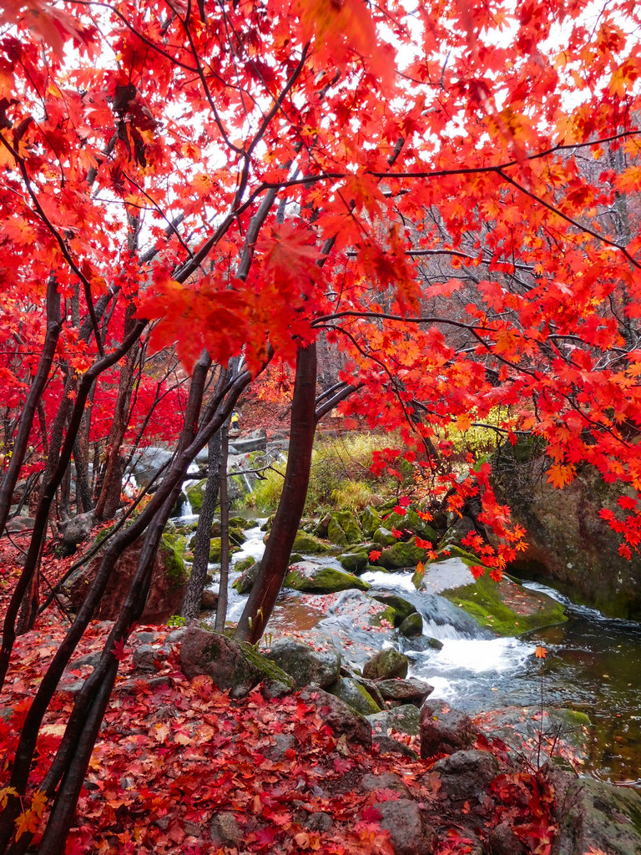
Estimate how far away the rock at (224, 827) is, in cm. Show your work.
Opposite edges: (227, 812), (227, 846)
Real size ≈ 15.9 cm
Size in the image = 846 - 812 = 34 px
Focal length ≈ 470 px
Distance = focal length · real size / size in the image = 470 · 15.9 / 34 = 219.8 cm
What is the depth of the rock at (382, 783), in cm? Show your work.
Opposite edges: (360, 783), (408, 791)
Real size ≈ 28.0 cm
Size in the image = √((408 - 360)² + (791 - 783)²) = 49 px
Distance = focal length · real size / size in the image = 470 · 28.0 / 49 = 268.6 cm
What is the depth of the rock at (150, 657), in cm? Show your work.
Opposite edges: (132, 656), (167, 656)
Real size ≈ 28.8 cm
Size in the image = 167 - 132 = 35 px
Distance = focal length · real size / size in the image = 470 · 28.8 / 35 = 386.7 cm
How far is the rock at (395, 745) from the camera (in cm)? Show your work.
Opposite edges: (372, 746), (416, 754)
Real size ≈ 35.0 cm
Size in the image = √((416 - 372)² + (754 - 746)²) = 45 px
Distance = focal length · real size / size in the image = 470 · 35.0 / 45 = 365.6 cm
